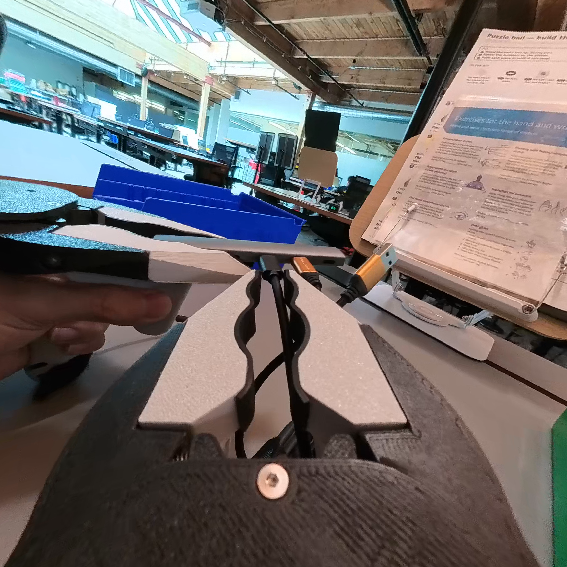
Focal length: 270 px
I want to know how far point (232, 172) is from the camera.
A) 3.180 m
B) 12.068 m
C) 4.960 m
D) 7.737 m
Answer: C) 4.960 m
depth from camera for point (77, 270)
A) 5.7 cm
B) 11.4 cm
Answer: B) 11.4 cm
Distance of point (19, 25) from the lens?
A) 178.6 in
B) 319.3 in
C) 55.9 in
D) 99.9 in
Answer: A) 178.6 in
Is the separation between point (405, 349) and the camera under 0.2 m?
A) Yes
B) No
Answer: B) No
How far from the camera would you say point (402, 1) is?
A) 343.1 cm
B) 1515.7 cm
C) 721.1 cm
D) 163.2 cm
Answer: A) 343.1 cm
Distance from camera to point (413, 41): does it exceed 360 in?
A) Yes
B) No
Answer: B) No
